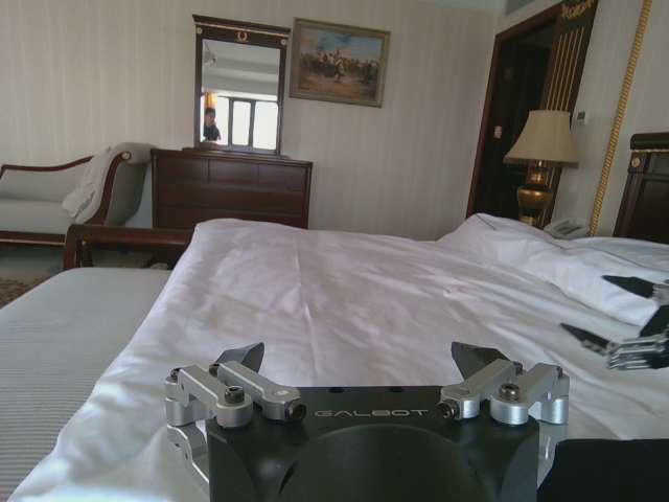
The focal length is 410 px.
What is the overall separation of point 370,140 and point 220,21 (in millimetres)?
1506

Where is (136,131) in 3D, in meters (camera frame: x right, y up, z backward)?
(-1.609, 1.003, -3.285)

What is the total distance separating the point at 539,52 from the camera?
3.40 metres

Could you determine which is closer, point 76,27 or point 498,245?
point 498,245

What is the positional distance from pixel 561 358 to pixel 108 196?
277.7 centimetres

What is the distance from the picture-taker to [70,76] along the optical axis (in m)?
3.11

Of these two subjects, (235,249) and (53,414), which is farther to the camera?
(235,249)

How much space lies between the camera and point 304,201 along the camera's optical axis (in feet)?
10.42

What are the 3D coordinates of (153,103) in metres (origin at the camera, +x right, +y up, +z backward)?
(-1.461, 1.218, -3.256)

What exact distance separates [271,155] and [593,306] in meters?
2.82

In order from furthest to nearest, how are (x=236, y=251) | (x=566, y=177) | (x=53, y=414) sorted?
(x=566, y=177) → (x=236, y=251) → (x=53, y=414)

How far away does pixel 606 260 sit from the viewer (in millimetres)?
1088

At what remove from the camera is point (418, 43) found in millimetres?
3495

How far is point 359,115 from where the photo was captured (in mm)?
3558

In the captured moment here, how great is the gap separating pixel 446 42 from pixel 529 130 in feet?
4.94

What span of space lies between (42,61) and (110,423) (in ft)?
11.97

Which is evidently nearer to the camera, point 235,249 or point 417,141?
point 235,249

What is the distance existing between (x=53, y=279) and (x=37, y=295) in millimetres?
161

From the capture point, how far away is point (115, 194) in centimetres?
273.6

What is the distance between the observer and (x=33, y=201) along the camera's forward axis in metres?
3.06

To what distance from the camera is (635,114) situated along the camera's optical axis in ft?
7.15

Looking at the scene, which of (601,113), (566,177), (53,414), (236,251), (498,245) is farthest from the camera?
(566,177)

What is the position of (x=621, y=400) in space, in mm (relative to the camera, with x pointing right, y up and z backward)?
(441, -223, -634)
